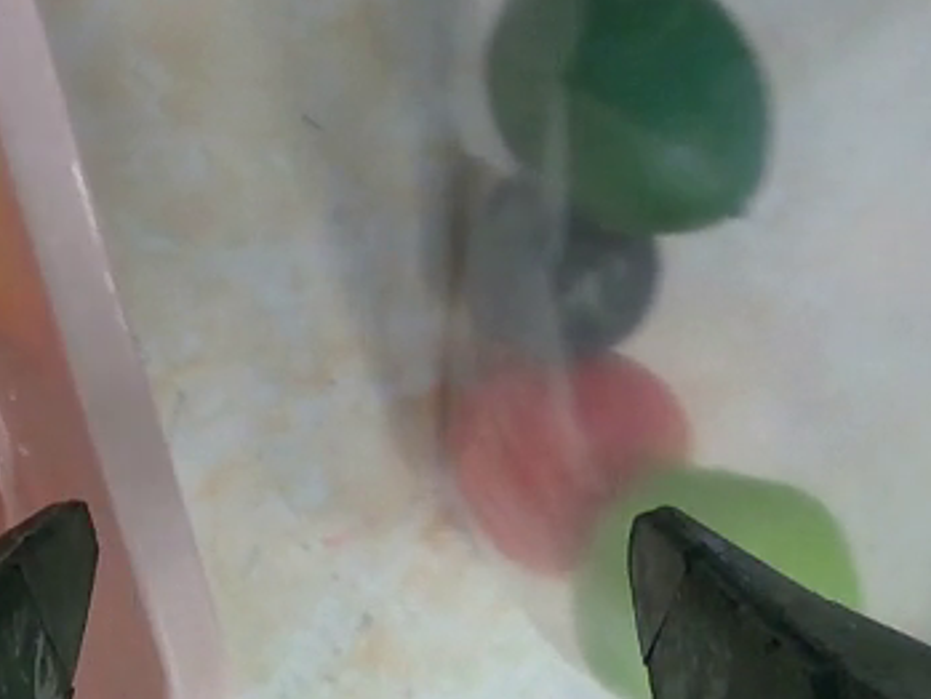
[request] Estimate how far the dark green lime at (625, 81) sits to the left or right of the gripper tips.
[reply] 64 millimeters to the right
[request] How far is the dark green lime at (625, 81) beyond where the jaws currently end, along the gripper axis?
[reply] 146 millimeters
